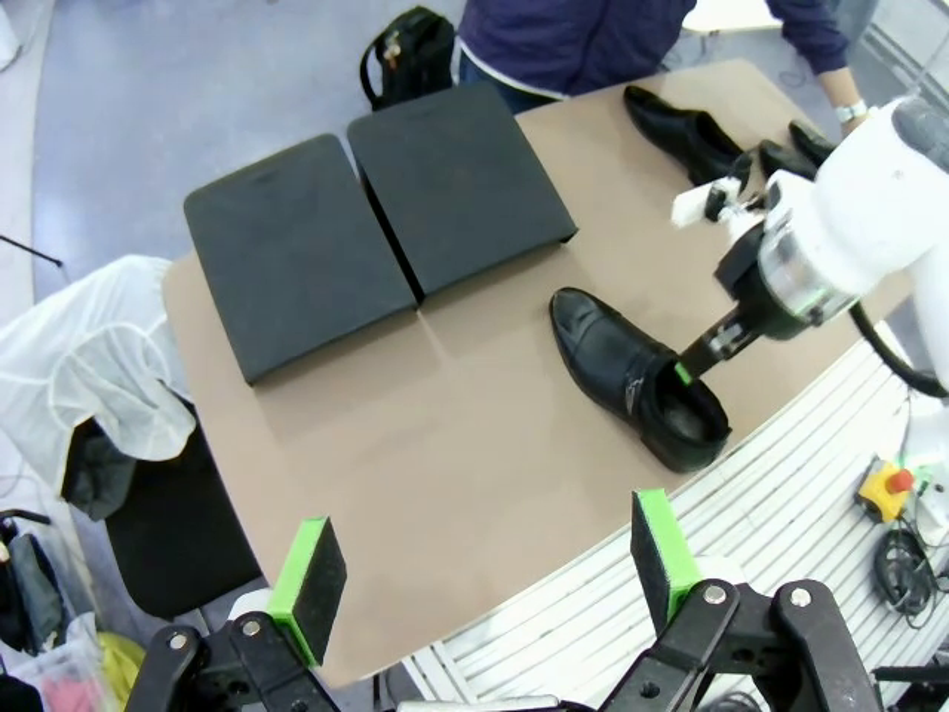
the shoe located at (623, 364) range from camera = 587 millimetres
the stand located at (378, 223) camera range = 637 millimetres
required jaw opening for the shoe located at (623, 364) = 99 millimetres
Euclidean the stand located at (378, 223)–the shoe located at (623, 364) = 336 millimetres
